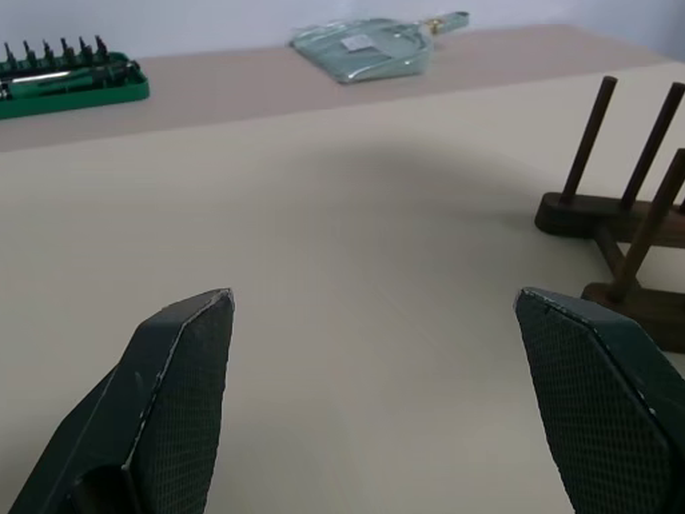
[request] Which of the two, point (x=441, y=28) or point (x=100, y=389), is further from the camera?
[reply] point (x=441, y=28)
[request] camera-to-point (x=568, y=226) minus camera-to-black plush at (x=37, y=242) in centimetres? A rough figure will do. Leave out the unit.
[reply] Not in the image
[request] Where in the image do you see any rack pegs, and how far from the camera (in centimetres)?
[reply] (x=660, y=191), 22 cm
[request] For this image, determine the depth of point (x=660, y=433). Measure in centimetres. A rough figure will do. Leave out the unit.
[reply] 6
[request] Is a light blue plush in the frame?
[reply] No
